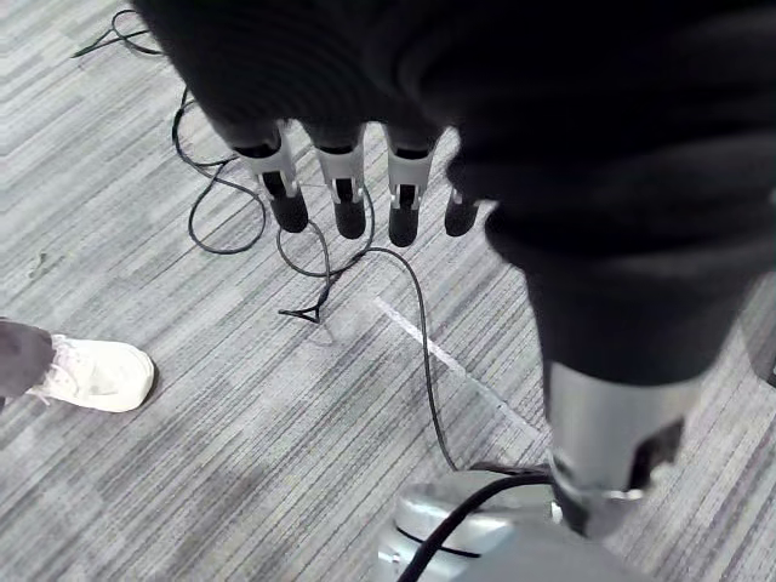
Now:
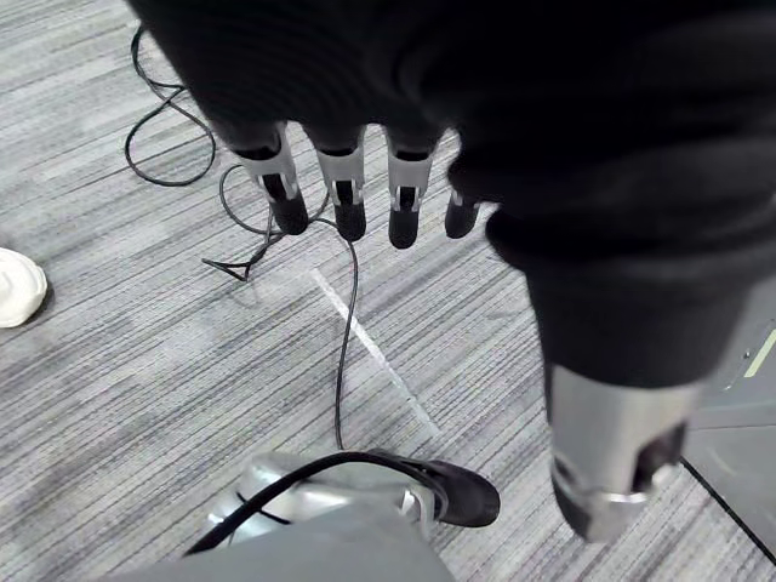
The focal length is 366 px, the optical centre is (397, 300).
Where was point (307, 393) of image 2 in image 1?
[398, 418]
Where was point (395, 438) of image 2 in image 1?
[496, 448]
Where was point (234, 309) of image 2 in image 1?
[314, 352]
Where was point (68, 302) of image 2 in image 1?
[173, 377]
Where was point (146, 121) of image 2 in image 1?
[200, 201]
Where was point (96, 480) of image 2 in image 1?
[229, 535]
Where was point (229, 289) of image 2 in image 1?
[306, 334]
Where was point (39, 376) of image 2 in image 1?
[163, 448]
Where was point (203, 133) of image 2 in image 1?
[250, 199]
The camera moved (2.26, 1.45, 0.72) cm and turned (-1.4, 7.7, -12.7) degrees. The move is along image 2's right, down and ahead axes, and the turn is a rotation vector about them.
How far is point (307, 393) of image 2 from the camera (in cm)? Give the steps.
In image 1: (398, 418)
Lens distortion: small
With the camera's turn undone = (398, 418) rotated by (1.4, -7.7, 12.7) degrees = (324, 402)
Disparity in x = 324 - 307 = 17 px
Pixels from centre = 324 - 397 = -73 px
Depth = (focal length * move right - pixels from centre * move ahead) / disparity = (366 * 2.26 - (-73) * 0.72) / 17 = (827.16 - (-52.56)) / 17 = 879.72 / 17 = 51.7 cm
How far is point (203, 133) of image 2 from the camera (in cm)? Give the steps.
In image 1: (250, 199)
Lens distortion: small
With the camera's turn undone = (250, 199) rotated by (1.4, -7.7, 12.7) degrees = (218, 145)
Disparity in x = 218 - 203 = 15 px
Pixels from centre = 218 - 397 = -179 px
Depth = (focal length * move right - pixels from centre * move ahead) / disparity = (366 * 2.26 - (-179) * 0.72) / 15 = (827.16 - (-128.88)) / 15 = 956.04 / 15 = 63.7 cm
